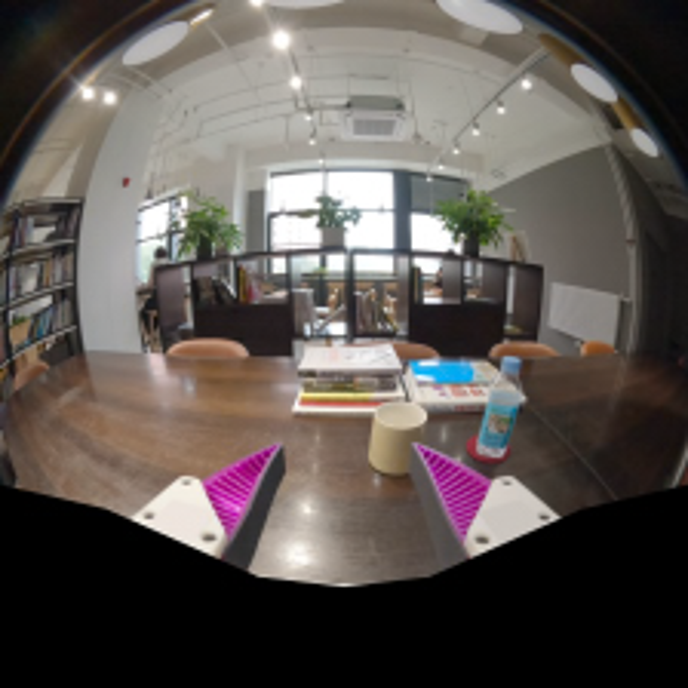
I need to know if the spot at (523, 170) is closer than 6000 millimetres to the camera. Yes or no?

Yes.

Distance of the spot at (222, 403) from the lens? Reply in plain English.

The camera is 588 millimetres from the spot at (222, 403).

How far does the spot at (195, 382) lie from the point of view of this shot? Reply in plain English.

707 millimetres.

What is the depth value of the spot at (388, 351)? Reply in plain English.

Maybe 705 millimetres.

Which is at less depth: the spot at (539, 477) or the spot at (520, 182)? Reply in plain English.

That would be the spot at (539, 477).

